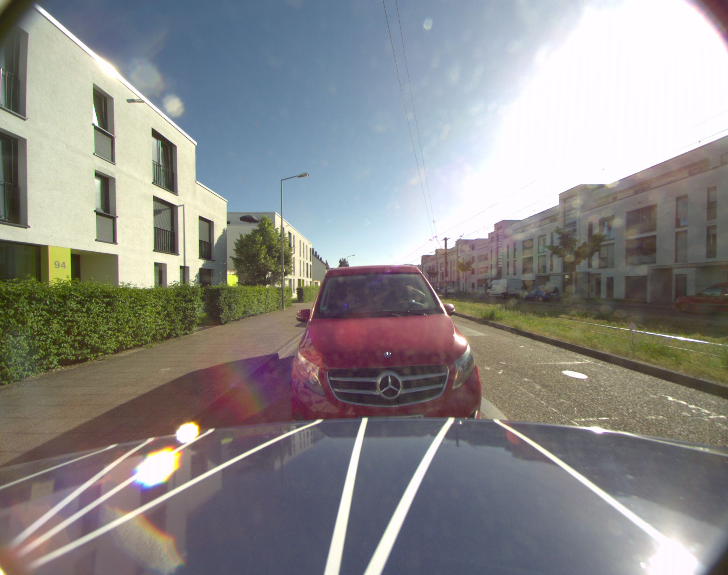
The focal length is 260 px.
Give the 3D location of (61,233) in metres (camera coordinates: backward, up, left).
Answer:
(-7.51, 1.67, 8.93)

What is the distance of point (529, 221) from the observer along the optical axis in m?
40.5

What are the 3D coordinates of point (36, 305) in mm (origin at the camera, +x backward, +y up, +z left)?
(-4039, -231, 5194)

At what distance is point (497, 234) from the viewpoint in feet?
156

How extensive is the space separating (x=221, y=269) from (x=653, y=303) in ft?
104

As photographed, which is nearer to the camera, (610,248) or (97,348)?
(97,348)

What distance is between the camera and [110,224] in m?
9.01

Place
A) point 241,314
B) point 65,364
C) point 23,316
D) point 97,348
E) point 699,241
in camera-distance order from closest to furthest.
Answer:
point 23,316
point 65,364
point 97,348
point 241,314
point 699,241

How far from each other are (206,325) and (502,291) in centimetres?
3191

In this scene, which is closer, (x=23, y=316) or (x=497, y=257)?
(x=23, y=316)

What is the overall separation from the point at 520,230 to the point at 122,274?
5113 cm

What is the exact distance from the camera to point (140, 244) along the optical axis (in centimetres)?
1021

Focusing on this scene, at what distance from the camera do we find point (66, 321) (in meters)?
4.47

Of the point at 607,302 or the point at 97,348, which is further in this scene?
the point at 607,302

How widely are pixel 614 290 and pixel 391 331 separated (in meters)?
33.6

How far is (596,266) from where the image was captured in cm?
2770

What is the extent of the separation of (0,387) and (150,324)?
2694 millimetres

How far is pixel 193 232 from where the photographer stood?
43.8 feet

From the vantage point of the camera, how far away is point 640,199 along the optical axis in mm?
23285

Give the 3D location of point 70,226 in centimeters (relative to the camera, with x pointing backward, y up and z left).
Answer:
(-773, 192, 894)

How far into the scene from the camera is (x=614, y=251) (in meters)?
25.8

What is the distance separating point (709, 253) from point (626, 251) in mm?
5917

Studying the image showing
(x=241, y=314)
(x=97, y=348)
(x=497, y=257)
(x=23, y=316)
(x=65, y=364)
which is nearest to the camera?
(x=23, y=316)
